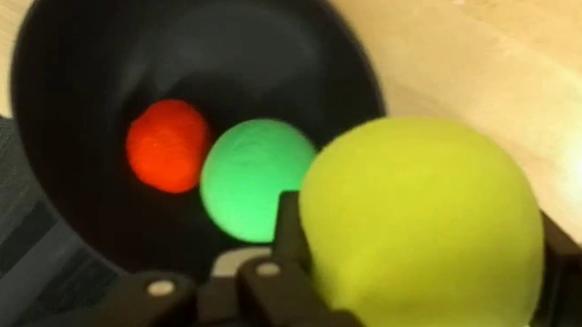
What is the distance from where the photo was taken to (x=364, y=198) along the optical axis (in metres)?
0.143

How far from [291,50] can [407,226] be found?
0.198 meters

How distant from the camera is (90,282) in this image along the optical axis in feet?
4.727

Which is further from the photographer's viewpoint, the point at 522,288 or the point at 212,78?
the point at 212,78

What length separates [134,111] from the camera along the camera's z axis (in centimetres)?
33.6

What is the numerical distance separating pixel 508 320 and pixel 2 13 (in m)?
0.318

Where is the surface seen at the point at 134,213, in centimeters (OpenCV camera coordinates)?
(-7.9, 2.6, 32.7)

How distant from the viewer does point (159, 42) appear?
0.329 meters

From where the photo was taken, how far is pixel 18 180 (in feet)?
4.617

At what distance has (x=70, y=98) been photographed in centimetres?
31.2

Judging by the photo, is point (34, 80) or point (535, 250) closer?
point (535, 250)

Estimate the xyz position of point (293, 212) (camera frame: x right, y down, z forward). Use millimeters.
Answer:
(1, 12, 160)

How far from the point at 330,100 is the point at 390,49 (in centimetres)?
3.8

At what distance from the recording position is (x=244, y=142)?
11.42 inches

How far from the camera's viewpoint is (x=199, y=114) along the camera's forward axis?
0.320 meters

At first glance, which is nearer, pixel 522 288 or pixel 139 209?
pixel 522 288

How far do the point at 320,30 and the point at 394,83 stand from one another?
0.149ft

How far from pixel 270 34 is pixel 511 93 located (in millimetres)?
120

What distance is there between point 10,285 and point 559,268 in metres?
1.019

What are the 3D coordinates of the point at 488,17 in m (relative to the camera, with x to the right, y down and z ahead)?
(0.091, -0.067, 0.296)

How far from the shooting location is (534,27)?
29.3 centimetres
